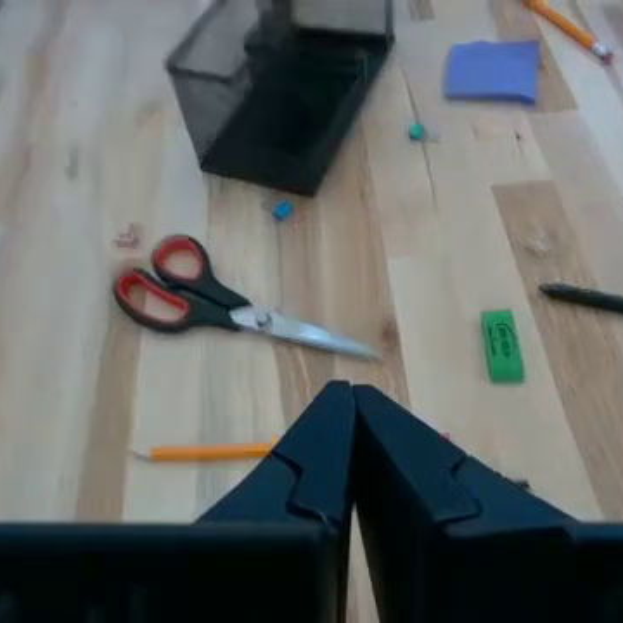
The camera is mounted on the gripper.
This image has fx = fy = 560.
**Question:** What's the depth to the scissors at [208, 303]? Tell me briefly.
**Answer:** 391 millimeters from the camera.

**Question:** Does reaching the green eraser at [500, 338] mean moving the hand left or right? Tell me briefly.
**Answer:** Right for the green eraser at [500, 338].

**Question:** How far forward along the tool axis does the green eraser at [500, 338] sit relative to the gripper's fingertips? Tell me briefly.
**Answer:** 230 millimeters ahead.

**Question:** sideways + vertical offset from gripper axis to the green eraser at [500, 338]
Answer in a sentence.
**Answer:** The gripper should go 114 millimeters right and 78 millimeters down.

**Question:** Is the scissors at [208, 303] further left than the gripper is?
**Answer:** Yes

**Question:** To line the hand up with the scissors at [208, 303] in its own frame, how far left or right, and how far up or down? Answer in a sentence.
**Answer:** In gripper coordinates, pointing the fingers straight at the scissors at [208, 303] calls for a shift of 77 millimeters left and 70 millimeters down.

